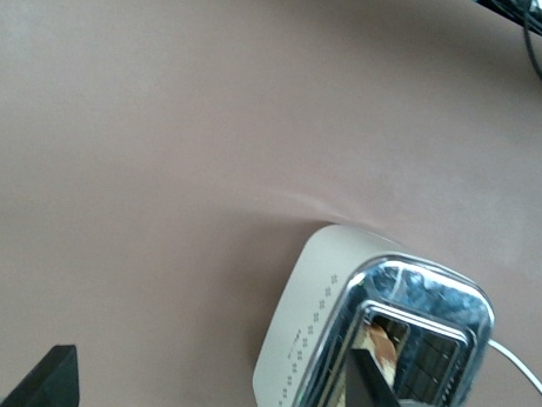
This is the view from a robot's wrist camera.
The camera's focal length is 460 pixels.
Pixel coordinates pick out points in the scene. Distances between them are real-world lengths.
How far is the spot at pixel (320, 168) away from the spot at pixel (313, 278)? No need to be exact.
6 in
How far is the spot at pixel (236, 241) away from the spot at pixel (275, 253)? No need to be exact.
2 in
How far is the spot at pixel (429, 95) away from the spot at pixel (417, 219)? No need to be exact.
6 in
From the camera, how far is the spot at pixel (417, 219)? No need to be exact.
23 in
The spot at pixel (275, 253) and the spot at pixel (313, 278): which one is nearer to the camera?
The spot at pixel (313, 278)
